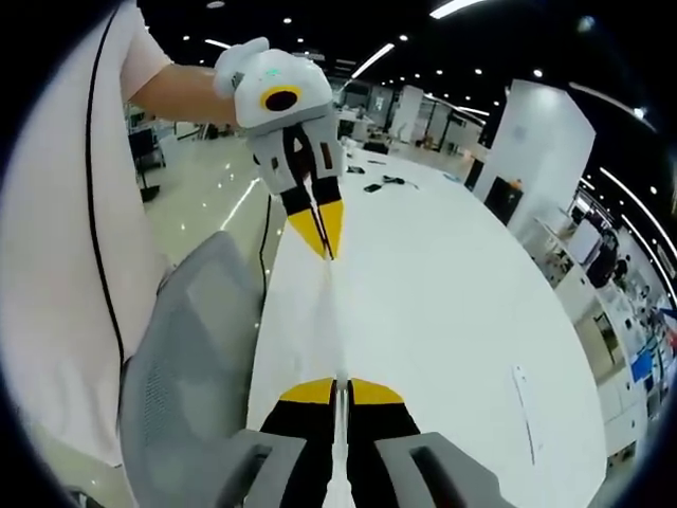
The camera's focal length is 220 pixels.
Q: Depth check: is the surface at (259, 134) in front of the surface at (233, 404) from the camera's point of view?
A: Yes
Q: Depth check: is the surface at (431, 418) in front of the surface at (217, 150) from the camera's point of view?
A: Yes
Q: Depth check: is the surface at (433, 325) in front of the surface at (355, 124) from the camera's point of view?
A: Yes
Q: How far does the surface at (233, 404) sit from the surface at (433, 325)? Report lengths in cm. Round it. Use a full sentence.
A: The 3D distance between the surface at (433, 325) and the surface at (233, 404) comes to 42 centimetres.
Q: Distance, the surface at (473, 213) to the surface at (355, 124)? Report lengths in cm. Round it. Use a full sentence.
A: Between the surface at (473, 213) and the surface at (355, 124), the distance is 450 centimetres.
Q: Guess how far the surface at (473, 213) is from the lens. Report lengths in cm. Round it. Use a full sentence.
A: The depth at the surface at (473, 213) is 105 centimetres.
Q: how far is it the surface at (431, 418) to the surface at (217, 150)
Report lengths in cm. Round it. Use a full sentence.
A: The segment joining the surface at (431, 418) and the surface at (217, 150) has a length of 512 centimetres.
